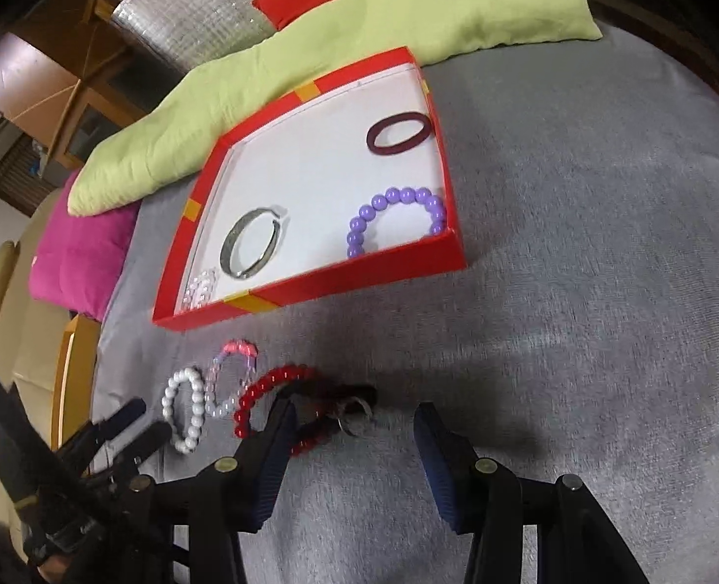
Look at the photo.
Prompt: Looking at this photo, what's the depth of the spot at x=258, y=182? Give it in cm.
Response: 27.5 cm

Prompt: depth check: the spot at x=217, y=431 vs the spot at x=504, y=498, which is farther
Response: The spot at x=217, y=431

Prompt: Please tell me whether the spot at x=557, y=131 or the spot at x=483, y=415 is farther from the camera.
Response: The spot at x=557, y=131

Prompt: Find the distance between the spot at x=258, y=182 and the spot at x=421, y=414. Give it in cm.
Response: 26.2 cm

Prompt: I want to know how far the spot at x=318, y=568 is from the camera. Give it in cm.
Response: 10.7 cm

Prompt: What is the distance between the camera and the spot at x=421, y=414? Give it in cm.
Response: 10.3 cm

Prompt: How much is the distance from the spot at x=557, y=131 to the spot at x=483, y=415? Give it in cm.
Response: 19.1 cm

